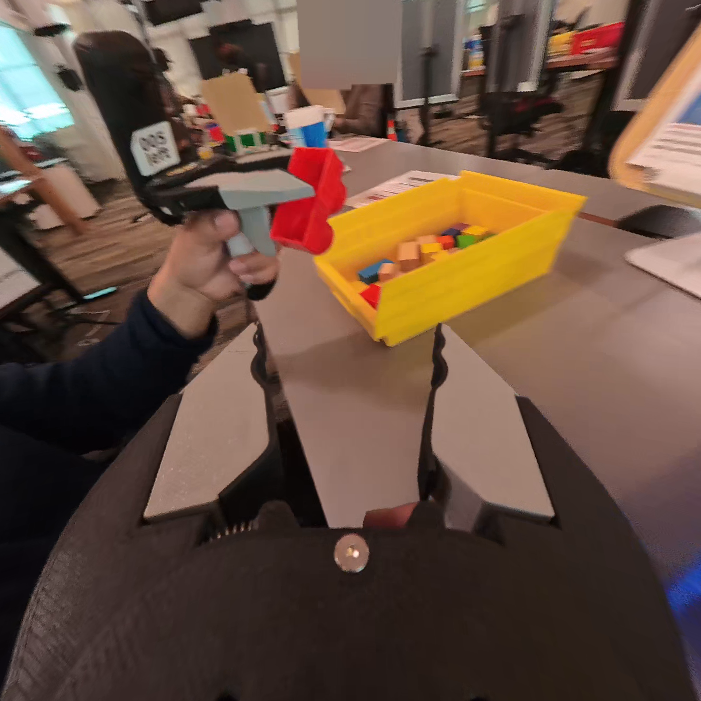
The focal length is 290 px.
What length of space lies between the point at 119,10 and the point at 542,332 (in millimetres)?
7792

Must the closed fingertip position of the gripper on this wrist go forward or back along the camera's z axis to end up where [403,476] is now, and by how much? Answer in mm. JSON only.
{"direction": "forward", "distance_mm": 106}

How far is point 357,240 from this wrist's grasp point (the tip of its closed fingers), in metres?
0.365

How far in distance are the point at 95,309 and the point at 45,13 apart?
17.571ft

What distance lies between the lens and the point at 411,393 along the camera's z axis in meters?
0.320

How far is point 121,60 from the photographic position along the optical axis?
197mm

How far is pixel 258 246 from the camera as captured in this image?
236 mm

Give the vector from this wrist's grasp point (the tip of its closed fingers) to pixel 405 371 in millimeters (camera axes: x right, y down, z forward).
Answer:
(64, 39, 190)

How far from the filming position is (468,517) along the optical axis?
65mm

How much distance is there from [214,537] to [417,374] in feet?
0.970

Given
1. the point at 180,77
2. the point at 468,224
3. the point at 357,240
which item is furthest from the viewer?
the point at 180,77

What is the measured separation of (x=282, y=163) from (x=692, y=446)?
1.286 feet

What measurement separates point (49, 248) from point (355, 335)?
17.765 ft

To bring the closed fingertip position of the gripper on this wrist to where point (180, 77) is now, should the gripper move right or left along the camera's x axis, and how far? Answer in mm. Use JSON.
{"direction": "left", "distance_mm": 2735}

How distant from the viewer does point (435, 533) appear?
2.07 inches

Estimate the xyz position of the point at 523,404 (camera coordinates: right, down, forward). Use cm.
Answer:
(5.1, 1.6, 8.6)

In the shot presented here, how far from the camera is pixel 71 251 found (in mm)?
3628

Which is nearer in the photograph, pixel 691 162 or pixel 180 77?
pixel 691 162

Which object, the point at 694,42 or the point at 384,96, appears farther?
the point at 384,96

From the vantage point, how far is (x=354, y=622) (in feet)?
0.138

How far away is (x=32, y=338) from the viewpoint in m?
2.096

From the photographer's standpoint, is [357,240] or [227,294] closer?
[227,294]

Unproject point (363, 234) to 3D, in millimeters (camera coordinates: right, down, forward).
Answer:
(20, -188, 477)

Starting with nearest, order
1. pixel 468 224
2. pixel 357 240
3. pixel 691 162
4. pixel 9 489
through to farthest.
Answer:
pixel 9 489
pixel 691 162
pixel 357 240
pixel 468 224

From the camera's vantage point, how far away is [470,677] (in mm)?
38

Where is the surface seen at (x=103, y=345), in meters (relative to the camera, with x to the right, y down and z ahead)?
(-0.272, -0.005, 0.324)

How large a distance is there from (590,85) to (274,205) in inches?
252.37
